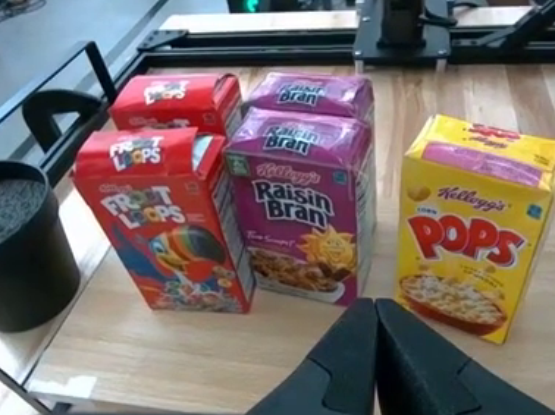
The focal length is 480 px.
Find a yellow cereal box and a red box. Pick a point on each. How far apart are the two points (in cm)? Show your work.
Yellow cereal box: pixel (483, 170), depth ≈ 22.5 cm
Red box: pixel (150, 175), depth ≈ 24.6 cm
Difference across the image ≈ 16.6 cm
Depth difference = 24.6 - 22.5 = 2.1 cm
Straight-line distance = √(difference across the image² + depth difference²) = √(16.6² + 2.1²) = 16.7 cm
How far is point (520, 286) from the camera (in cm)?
25.9
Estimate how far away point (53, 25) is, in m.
3.067
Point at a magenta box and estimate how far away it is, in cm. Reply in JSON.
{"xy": [300, 154], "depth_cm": 24.1}
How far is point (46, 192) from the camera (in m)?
0.352
